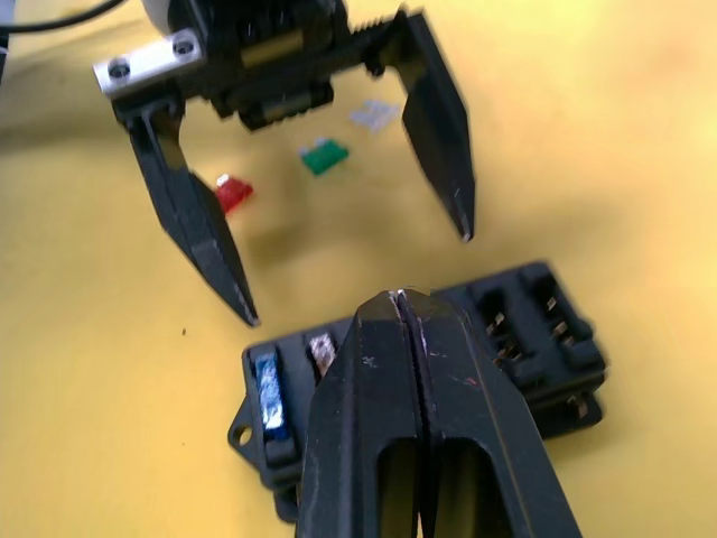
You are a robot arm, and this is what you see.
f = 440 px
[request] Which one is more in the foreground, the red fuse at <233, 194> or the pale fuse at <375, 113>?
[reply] The red fuse is nearer the lens.
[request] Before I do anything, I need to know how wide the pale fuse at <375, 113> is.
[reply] 20 mm wide.
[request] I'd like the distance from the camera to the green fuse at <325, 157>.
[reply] 191 mm.
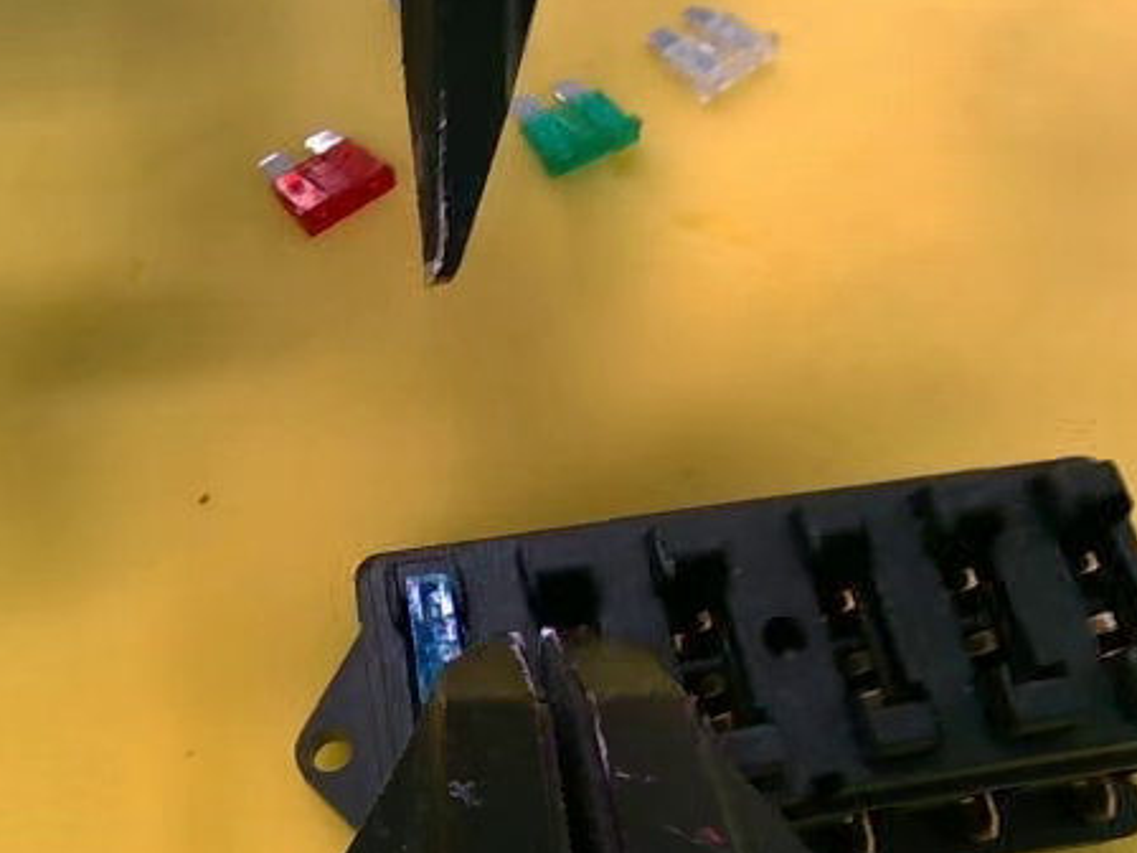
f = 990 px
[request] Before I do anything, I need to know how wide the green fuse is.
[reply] 19 mm wide.
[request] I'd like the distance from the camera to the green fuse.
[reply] 174 mm.
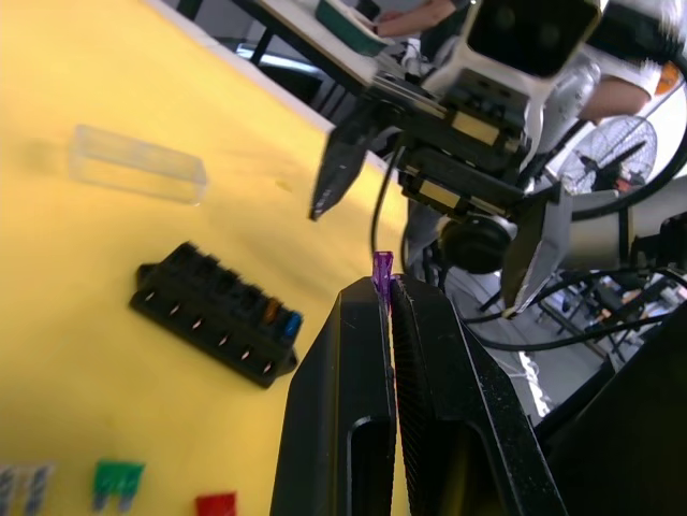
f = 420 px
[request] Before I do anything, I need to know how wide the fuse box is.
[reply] 46 mm wide.
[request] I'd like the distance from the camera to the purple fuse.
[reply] 101 mm.
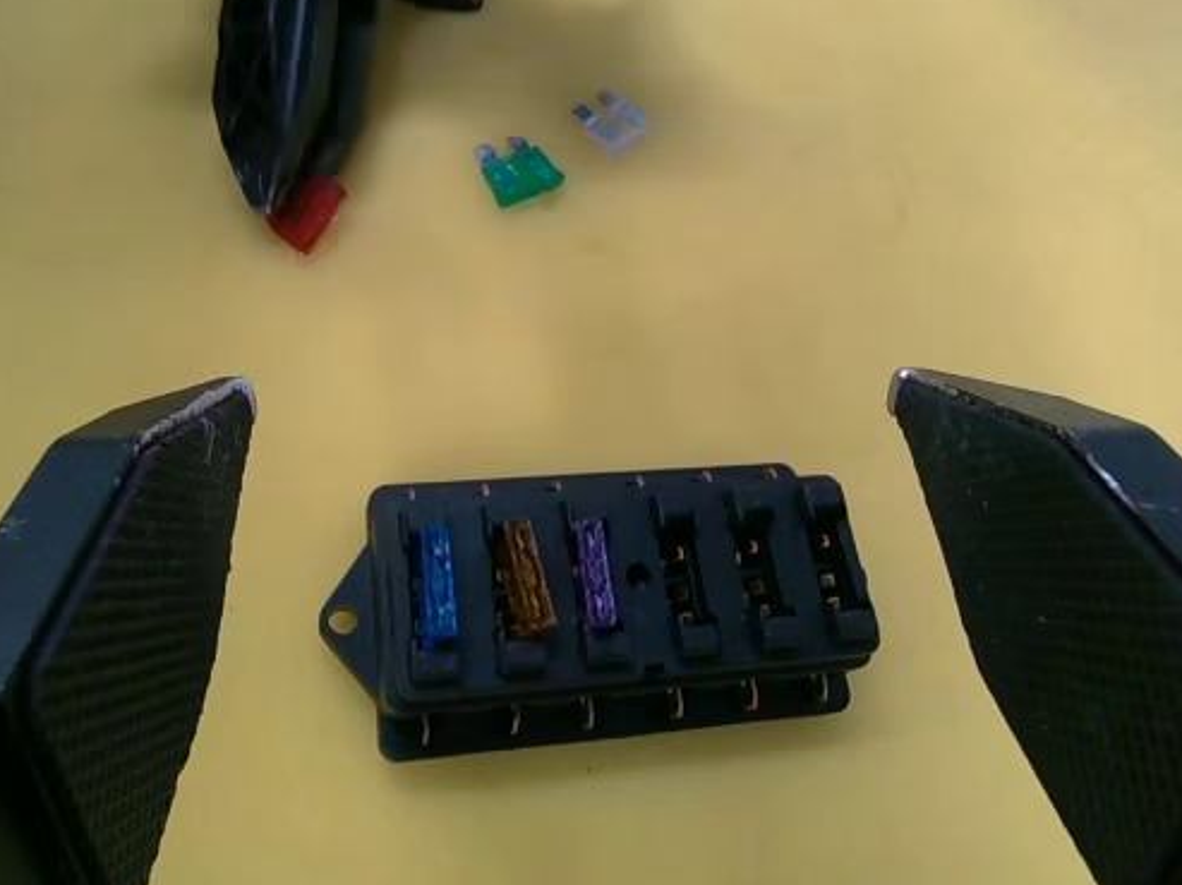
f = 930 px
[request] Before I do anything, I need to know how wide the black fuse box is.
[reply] 49 mm wide.
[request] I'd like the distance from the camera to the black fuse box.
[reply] 166 mm.
